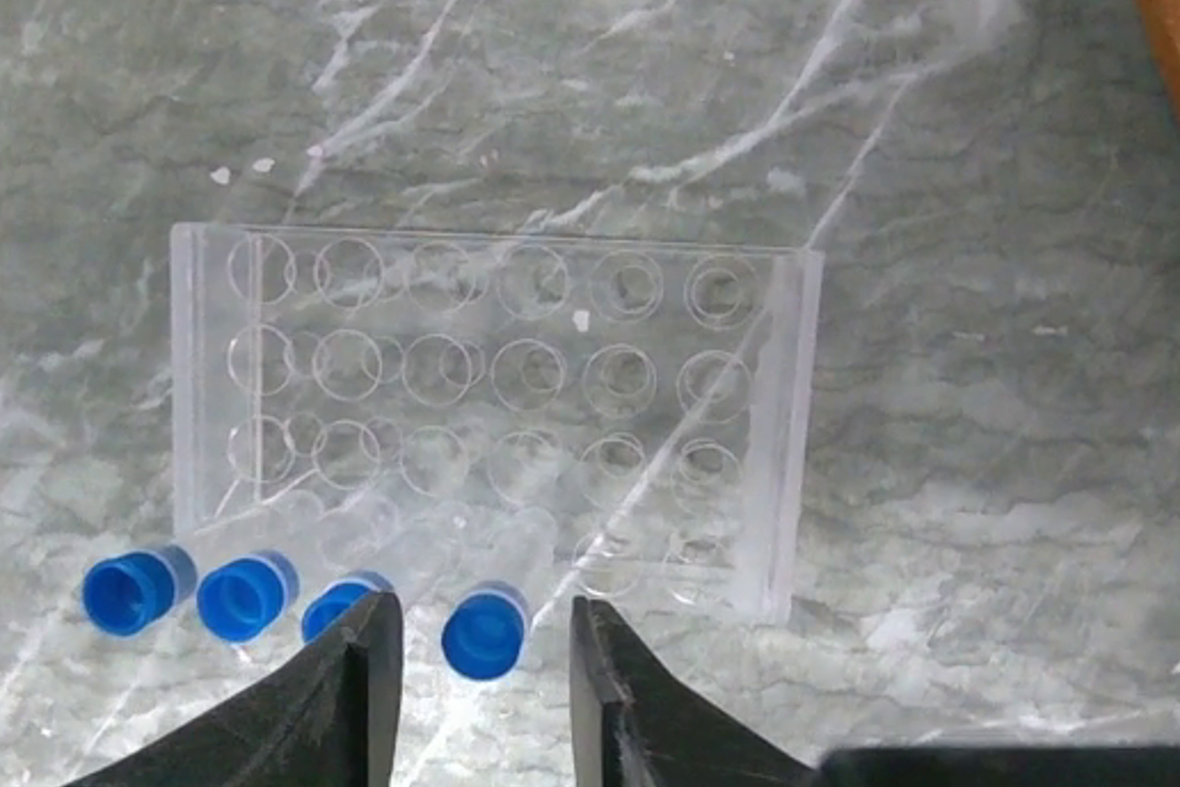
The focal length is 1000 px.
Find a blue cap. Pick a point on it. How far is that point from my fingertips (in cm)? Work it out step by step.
Where the fingertips would meet: pixel (484, 619), depth ≈ 14.9 cm
Blue cap: pixel (138, 584), depth ≈ 16.2 cm
Ahead = object depth − fingertip depth = 16.2 − 14.9 = 1.3 cm
Right of the fingertips ≈ -5.7 cm
Down from the fingertips ≈ -0.4 cm
Total distance = √(ahead² + right² + down²) = √(1.3² + (-5.7)² + (-0.4)²) = 5.9 cm
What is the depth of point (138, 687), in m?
0.265
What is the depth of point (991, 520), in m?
0.228
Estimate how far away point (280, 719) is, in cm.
9.5
